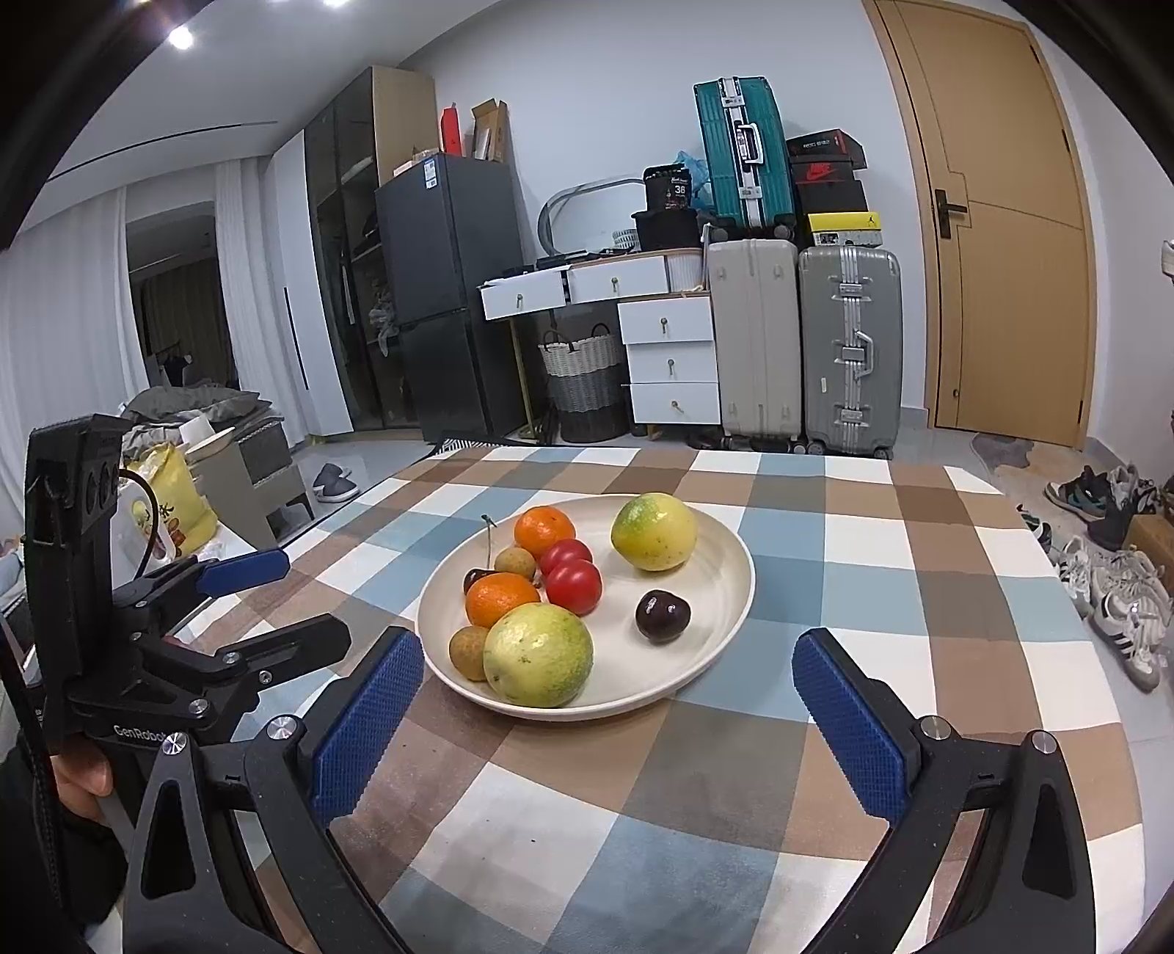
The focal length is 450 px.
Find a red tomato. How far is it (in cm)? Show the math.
Pixel: (572, 584)
Edge pixels: (550, 573), (600, 596)
Apparent size = sqrt((600 - 550)^2 + (596 - 573)^2) = 55 px
Actual size: about 3.5 cm
Distance = focal length * actual size / apparent size = 450 * 3.5 / 55 = 28.6 cm
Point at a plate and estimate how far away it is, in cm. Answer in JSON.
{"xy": [633, 674], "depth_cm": 24.0}
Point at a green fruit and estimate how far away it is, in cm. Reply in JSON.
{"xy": [540, 654], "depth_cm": 20.0}
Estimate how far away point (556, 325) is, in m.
2.285
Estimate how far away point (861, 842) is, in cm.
12.7
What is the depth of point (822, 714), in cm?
8.8
